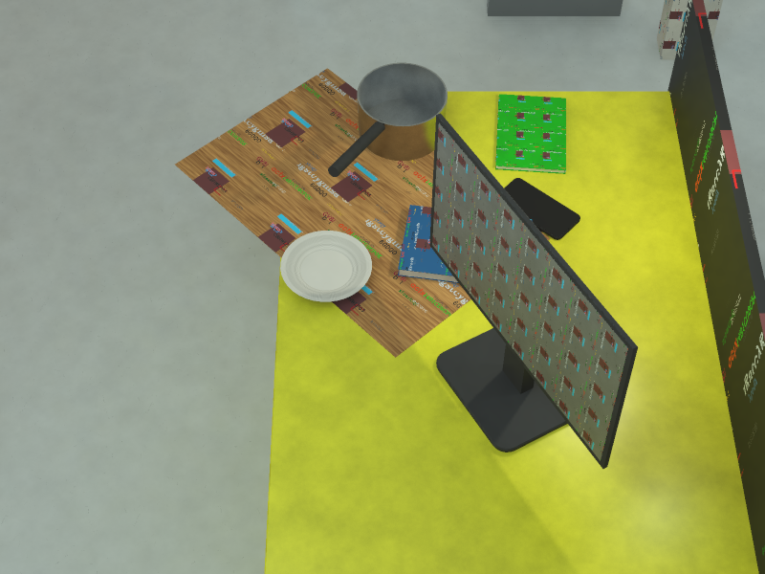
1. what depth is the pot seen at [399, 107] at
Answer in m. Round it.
It's 2.7 metres away.
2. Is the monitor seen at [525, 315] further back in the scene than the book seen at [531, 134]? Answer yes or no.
no
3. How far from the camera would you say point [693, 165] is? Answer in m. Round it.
It's 2.6 metres away.
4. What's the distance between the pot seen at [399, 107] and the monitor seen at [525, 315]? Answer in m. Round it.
The distance is about 0.7 metres.
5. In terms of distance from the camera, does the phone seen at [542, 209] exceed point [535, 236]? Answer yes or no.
yes
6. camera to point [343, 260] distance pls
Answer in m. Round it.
2.5 metres or so.
